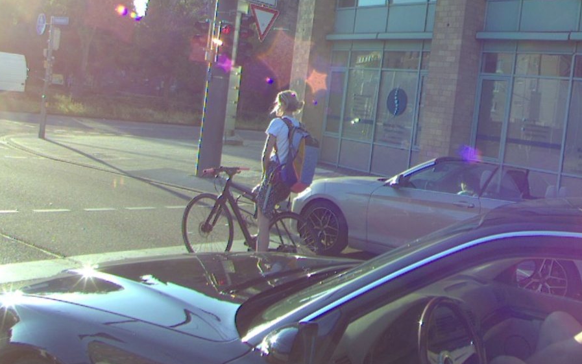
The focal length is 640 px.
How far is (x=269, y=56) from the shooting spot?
2543 inches

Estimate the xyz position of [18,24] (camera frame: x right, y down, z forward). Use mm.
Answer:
(-30104, -16943, 74260)

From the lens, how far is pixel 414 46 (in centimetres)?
1583

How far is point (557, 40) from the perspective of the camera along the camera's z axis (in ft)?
41.1

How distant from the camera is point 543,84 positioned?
13.1 metres

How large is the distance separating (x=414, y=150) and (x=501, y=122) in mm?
2566

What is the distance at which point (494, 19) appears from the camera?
14.0 m

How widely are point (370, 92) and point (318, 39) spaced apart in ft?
7.88

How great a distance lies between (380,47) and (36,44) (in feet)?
218

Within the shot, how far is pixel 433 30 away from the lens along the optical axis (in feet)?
50.5

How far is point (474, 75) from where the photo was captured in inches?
559

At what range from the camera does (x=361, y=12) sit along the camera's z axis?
1756cm

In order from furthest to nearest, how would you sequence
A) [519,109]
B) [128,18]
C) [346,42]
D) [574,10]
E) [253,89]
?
[253,89], [128,18], [346,42], [519,109], [574,10]

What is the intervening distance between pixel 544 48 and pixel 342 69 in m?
6.42

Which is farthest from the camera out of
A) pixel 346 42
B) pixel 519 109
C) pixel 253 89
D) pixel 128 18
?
pixel 253 89

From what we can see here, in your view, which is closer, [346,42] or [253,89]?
[346,42]

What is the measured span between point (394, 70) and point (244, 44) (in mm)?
6487

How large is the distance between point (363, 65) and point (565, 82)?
7.26 m

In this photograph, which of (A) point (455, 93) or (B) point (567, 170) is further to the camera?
(A) point (455, 93)

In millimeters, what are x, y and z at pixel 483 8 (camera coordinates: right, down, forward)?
(4410, -3823, 14046)

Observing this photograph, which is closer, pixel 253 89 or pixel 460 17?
pixel 460 17

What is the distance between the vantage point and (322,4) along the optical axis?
1818 cm

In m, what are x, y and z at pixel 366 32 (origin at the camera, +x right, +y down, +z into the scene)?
(2.09, -3.95, 17.34)
